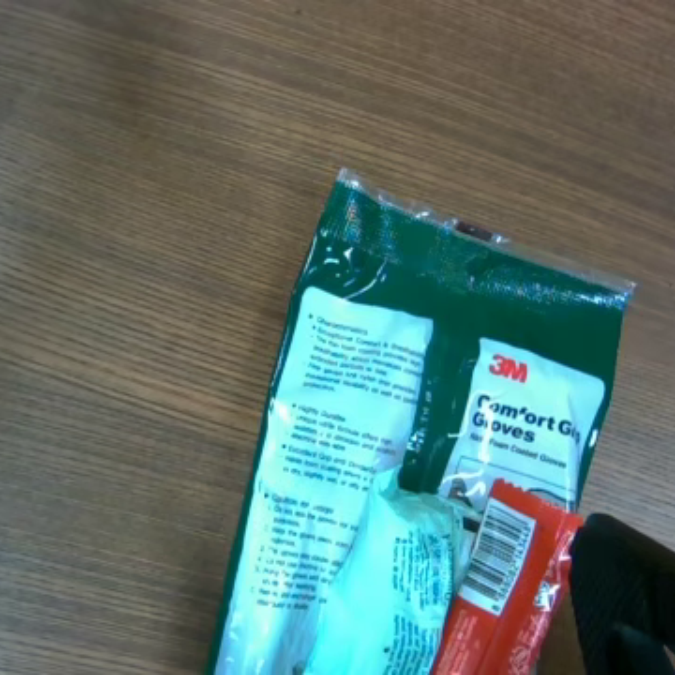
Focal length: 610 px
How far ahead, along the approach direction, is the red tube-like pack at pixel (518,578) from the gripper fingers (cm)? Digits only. 6.4
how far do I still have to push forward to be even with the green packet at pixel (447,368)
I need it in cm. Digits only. 13.1
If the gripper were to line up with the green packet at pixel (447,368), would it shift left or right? right
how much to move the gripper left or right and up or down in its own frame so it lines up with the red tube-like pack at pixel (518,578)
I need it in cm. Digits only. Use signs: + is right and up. (8.2, -7.6)
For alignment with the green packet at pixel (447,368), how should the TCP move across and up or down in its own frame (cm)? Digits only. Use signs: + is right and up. (7.3, -3.9)
